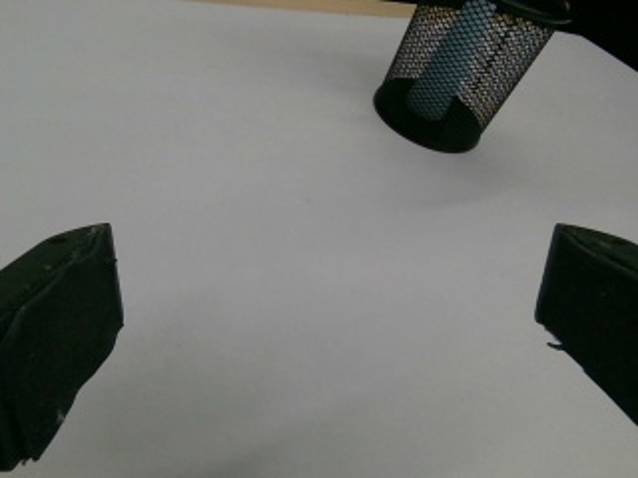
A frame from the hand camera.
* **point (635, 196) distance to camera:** 34 centimeters
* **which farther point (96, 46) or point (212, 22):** point (212, 22)
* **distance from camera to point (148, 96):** 25 centimeters
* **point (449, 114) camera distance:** 28 centimeters
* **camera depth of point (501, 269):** 24 centimeters
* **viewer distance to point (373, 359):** 18 centimeters
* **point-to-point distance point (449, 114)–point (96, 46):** 23 centimeters
